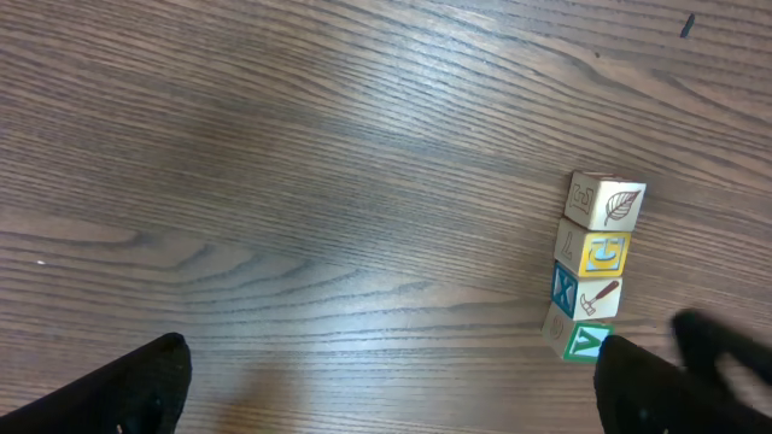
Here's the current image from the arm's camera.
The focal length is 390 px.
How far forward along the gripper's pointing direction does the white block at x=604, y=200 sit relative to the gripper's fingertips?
13.9 cm

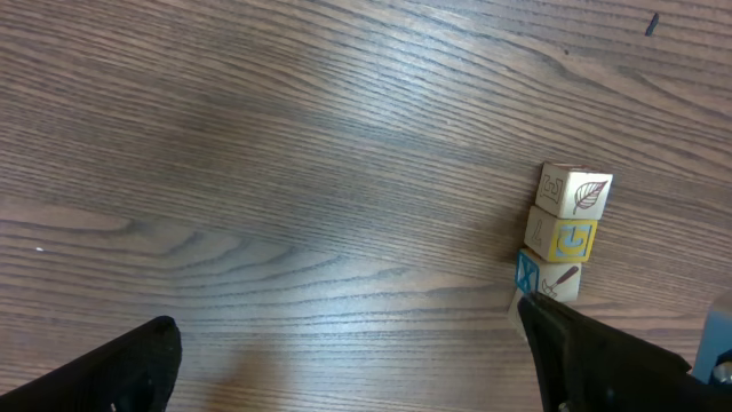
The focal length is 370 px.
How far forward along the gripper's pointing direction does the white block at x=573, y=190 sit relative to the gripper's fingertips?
13.9 cm

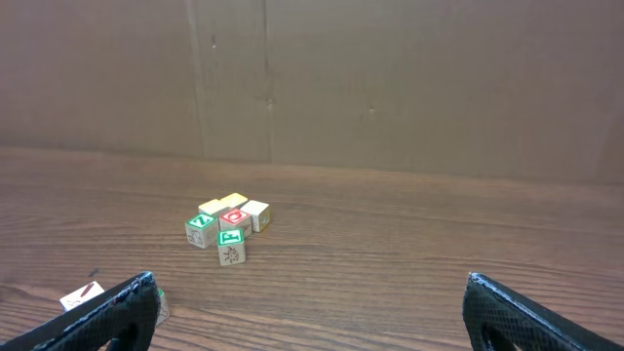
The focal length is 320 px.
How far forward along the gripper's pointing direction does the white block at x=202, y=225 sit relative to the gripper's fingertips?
26.1 cm

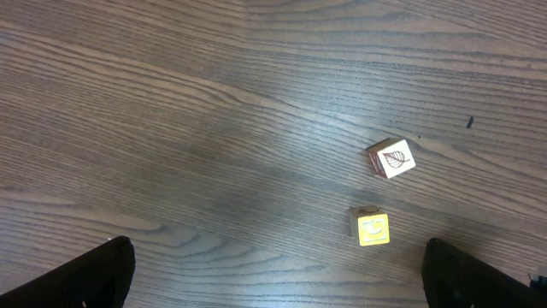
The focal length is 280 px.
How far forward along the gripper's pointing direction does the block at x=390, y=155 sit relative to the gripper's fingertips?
17.0 cm

